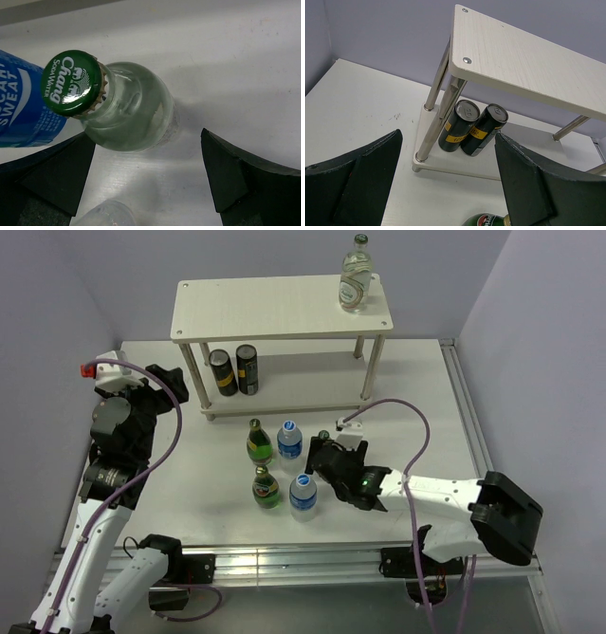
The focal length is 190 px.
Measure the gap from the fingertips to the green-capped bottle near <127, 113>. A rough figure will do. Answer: about 2 inches
